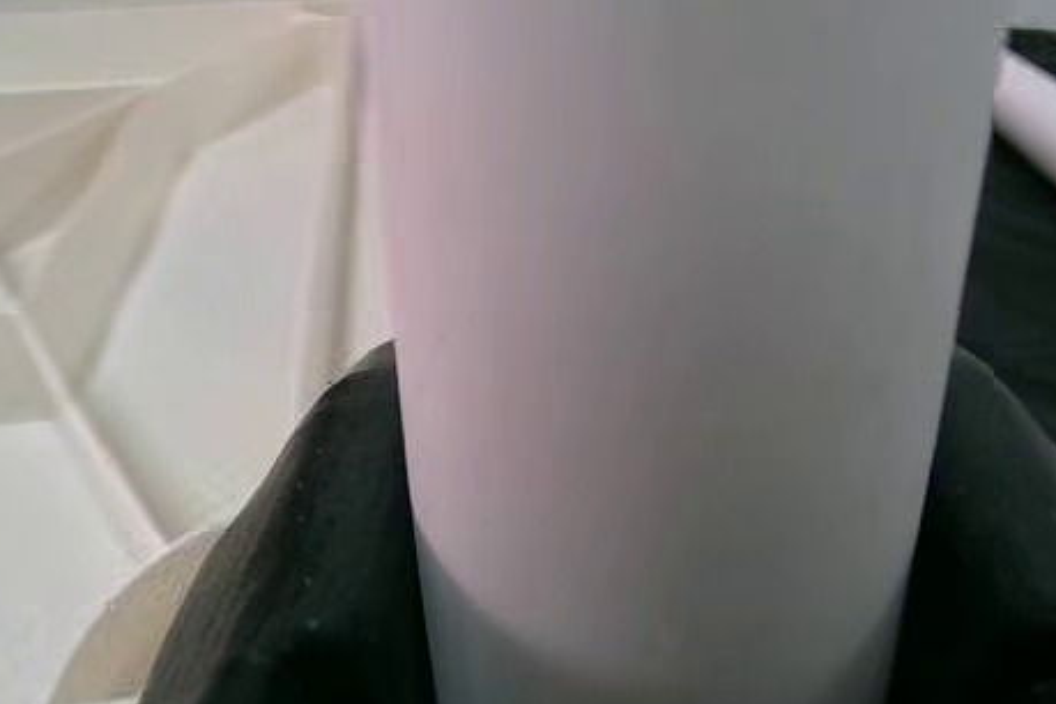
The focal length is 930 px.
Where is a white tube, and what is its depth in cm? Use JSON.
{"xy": [760, 203], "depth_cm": 5.1}
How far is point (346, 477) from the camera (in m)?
0.065
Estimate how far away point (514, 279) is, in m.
0.053
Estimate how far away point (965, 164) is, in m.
0.055
